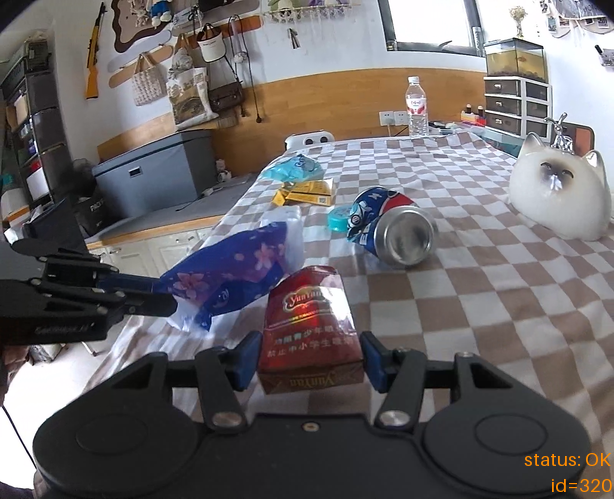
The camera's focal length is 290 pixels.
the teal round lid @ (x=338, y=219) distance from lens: 34.5 cm.
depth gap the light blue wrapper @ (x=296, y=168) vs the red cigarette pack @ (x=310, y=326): 32.5 cm.
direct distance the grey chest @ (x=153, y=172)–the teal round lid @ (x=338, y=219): 139.1 cm.
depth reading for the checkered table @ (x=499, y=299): 20.2 cm.
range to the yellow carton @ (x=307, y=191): 42.6 cm.
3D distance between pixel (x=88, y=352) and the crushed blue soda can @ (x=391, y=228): 181.7 cm.
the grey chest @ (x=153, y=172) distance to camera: 130.9 cm.
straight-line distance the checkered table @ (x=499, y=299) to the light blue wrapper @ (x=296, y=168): 36.8 cm.
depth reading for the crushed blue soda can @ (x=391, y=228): 24.6 cm.
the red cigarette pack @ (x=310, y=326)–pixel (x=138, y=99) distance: 202.5 cm.
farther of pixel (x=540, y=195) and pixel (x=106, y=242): Pixel (x=106, y=242).
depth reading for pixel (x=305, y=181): 44.4 cm.
